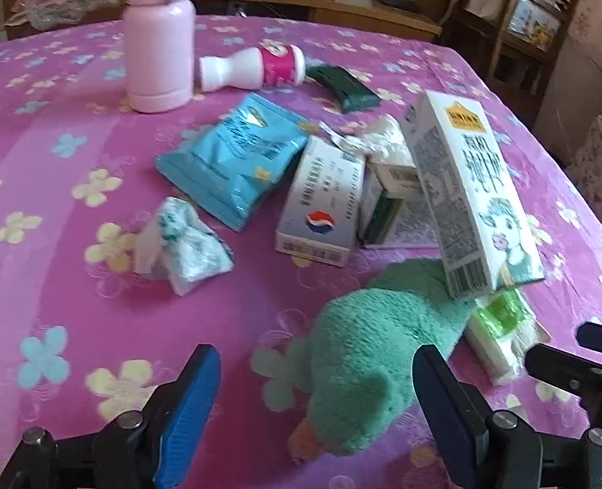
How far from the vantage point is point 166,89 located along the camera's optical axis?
0.961ft

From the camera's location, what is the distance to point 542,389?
6.95 inches

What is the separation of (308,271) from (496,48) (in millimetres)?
1427

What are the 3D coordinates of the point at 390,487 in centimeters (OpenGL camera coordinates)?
(4.2, -11.5, -13.4)

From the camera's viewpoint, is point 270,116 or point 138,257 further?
point 270,116

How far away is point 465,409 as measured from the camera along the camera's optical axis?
0.246 ft

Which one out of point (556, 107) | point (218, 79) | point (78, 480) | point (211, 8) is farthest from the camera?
point (556, 107)

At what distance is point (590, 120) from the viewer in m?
1.204

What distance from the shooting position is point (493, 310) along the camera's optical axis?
193mm

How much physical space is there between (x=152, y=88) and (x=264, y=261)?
21.0cm

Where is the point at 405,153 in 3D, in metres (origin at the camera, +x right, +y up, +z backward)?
(0.086, 0.076, -0.275)

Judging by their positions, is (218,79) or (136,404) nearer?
(136,404)

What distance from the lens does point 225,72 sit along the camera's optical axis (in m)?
0.328

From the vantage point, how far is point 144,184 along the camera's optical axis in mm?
241

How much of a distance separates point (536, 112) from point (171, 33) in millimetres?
1636

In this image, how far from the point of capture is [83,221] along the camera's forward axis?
8.24 inches

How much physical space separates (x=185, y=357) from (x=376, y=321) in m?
0.096

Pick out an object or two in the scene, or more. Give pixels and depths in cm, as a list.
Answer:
- small drink bottle (258, 68): 33.2 cm
- pink flowered tablecloth (29, 188): 22.2 cm
- crumpled wrapper (181, 248): 16.8 cm
- dark green wrapper (344, 85): 36.6 cm
- blue snack bag (235, 154): 23.6 cm
- pink bottle (158, 34): 24.8 cm
